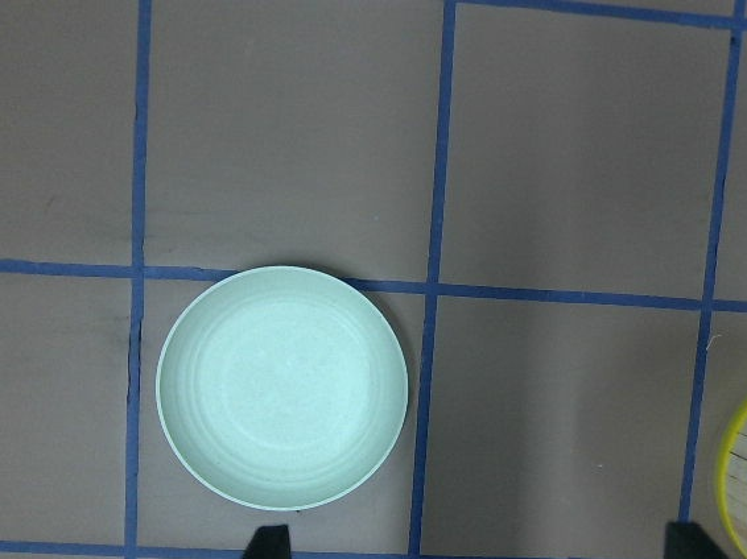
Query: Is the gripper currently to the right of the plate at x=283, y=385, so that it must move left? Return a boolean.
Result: true
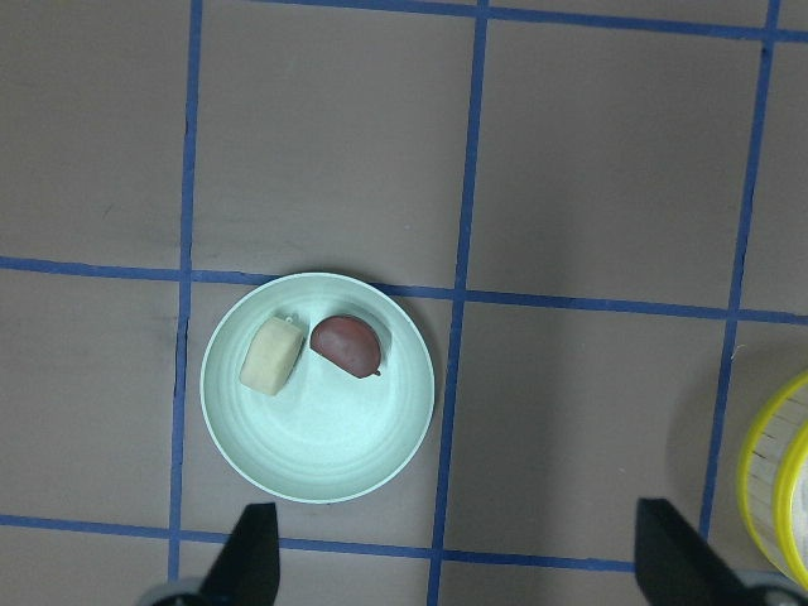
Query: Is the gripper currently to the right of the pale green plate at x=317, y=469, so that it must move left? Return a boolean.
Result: true
